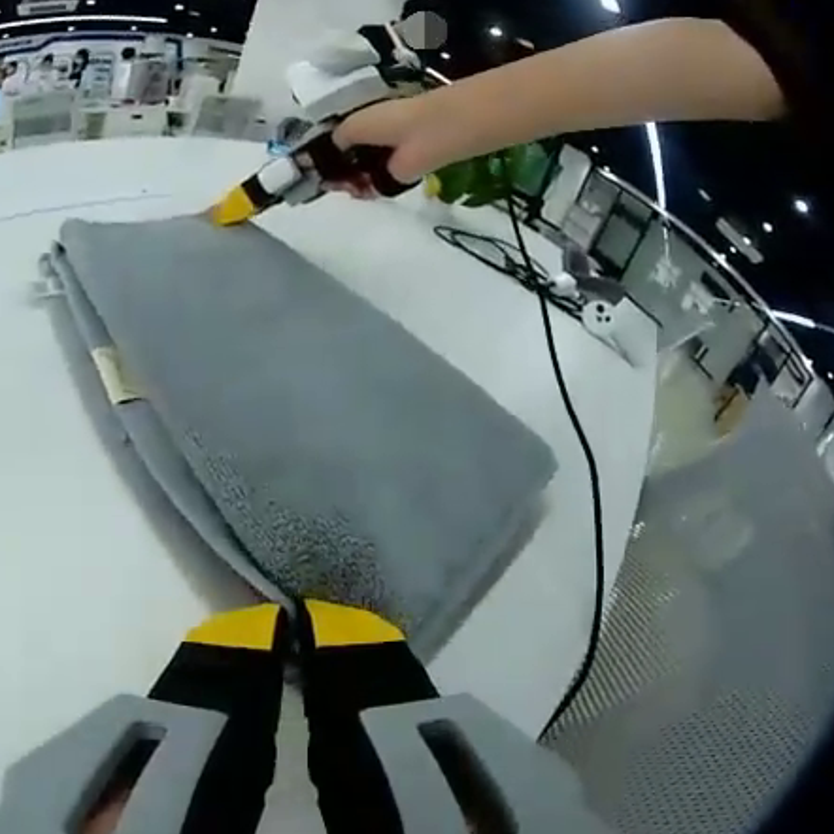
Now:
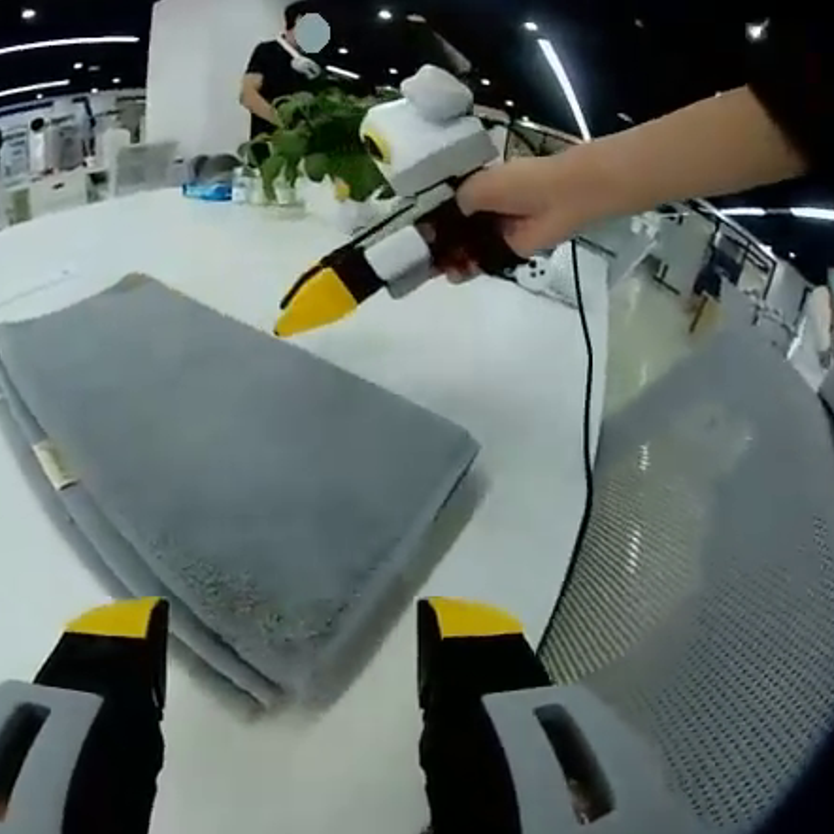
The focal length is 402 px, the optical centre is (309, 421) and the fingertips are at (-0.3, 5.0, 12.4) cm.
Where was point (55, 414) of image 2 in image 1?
[126, 323]
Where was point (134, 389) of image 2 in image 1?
[219, 317]
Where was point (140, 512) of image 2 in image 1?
[217, 444]
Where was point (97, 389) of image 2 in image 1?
[176, 307]
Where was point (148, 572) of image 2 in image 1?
[216, 518]
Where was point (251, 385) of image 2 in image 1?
[336, 342]
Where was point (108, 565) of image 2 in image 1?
[167, 494]
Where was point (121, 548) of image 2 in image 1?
[185, 479]
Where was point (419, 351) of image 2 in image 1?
[487, 360]
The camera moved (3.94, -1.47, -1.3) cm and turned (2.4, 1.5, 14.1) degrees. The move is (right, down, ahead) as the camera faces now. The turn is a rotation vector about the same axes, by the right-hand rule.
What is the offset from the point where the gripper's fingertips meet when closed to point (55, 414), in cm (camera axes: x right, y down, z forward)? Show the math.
Match in image 1: (126, 323)
Lens distortion: too large to triangulate
Estimated depth: about 20.1 cm
Right of the camera: about -14.8 cm
Down from the camera: about -0.4 cm
From the fingertips = (right, down, depth) - fingertips = (-14.8, -0.4, 20.1) - (-0.3, 5.0, 12.4) = (-14.5, -5.4, 7.7) cm
Between the fingers? no
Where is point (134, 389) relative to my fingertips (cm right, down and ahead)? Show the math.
Match in image 1: (219, 317)
Lens distortion: too large to triangulate
Estimated depth: about 22.6 cm
Right of the camera: about -10.5 cm
Down from the camera: about -1.9 cm
From the fingertips = (right, down, depth) - fingertips = (-10.5, -1.9, 22.6) - (-0.3, 5.0, 12.4) = (-10.2, -6.9, 10.2) cm
Between the fingers? no
